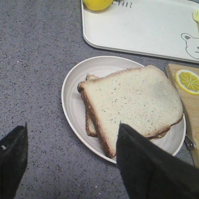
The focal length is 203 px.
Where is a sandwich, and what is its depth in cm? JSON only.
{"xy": [127, 107], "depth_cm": 28.8}
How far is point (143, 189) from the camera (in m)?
0.084
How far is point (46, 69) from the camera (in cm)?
35.7
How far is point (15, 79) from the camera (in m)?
0.329
